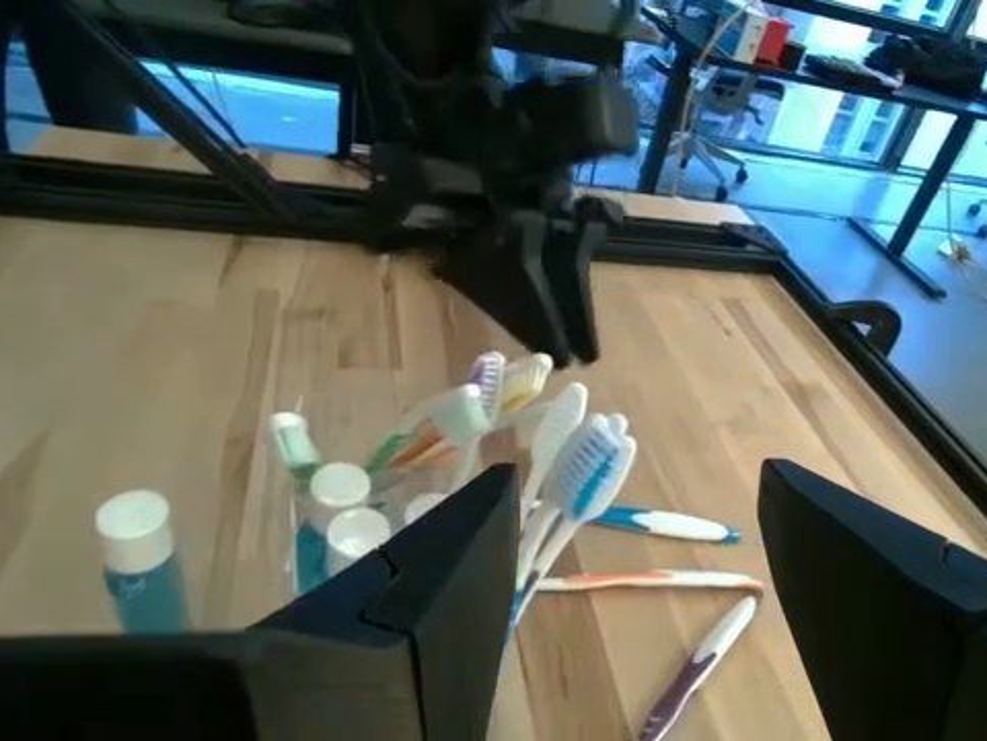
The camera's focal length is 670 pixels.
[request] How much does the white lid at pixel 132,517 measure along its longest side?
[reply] 29 millimeters
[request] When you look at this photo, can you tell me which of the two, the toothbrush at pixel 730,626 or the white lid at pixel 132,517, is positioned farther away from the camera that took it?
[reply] the toothbrush
